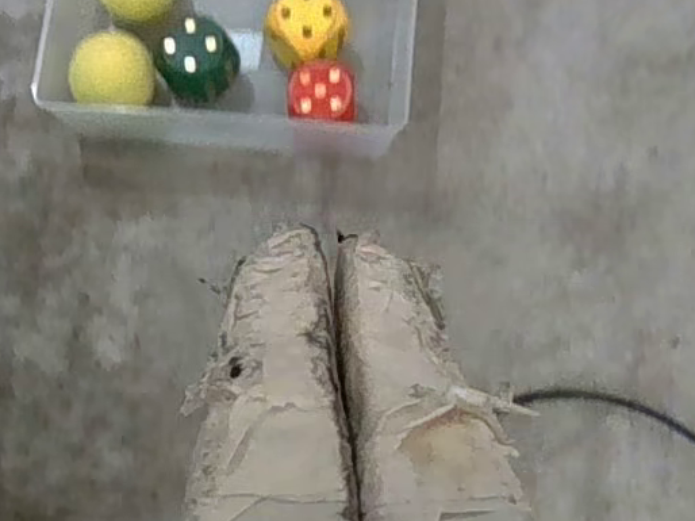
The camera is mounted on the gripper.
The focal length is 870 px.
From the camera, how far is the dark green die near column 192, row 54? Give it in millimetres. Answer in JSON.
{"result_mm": 627}
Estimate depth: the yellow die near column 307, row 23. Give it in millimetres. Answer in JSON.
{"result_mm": 627}
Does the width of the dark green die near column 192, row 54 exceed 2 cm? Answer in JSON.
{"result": true}
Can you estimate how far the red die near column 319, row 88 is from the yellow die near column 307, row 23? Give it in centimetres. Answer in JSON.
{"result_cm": 5.2}
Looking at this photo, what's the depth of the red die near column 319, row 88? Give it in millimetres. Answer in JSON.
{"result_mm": 616}
